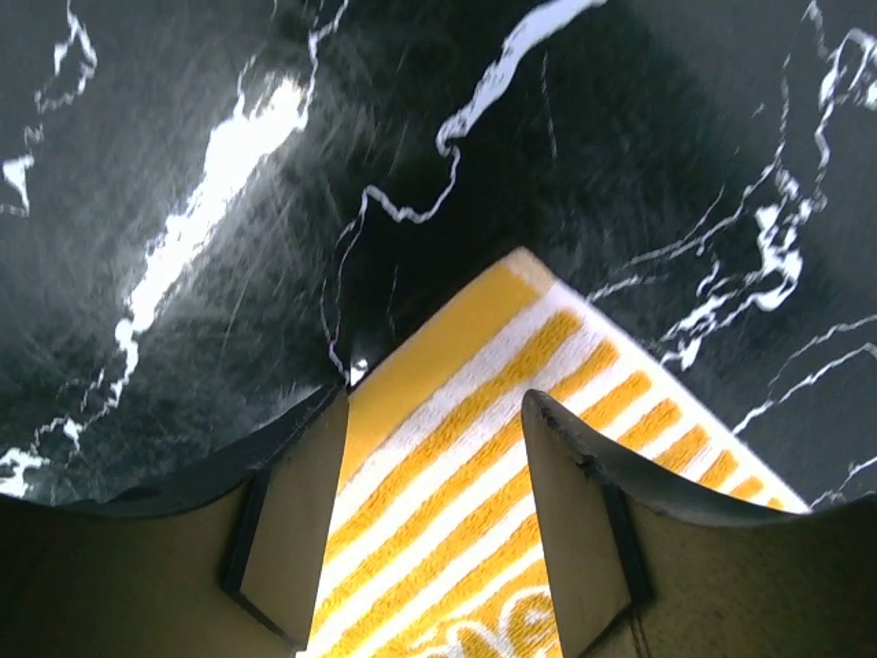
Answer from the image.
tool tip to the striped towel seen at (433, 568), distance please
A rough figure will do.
approximately 7 cm
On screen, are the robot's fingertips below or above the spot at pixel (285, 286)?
below
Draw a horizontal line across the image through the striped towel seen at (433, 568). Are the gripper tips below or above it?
above
